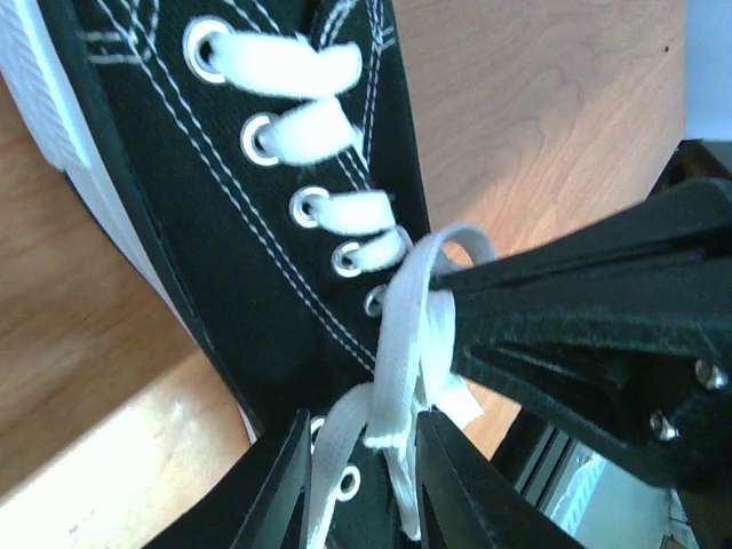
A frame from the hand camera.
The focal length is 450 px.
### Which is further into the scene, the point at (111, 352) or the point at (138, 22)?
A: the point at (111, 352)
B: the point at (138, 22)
A: the point at (111, 352)

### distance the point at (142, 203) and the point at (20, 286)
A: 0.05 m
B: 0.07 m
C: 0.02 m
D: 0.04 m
D: 0.04 m

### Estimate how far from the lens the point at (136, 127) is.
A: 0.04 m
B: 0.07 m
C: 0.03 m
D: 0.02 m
B: 0.07 m

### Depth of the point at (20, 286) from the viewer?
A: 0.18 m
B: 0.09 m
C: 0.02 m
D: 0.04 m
B: 0.09 m

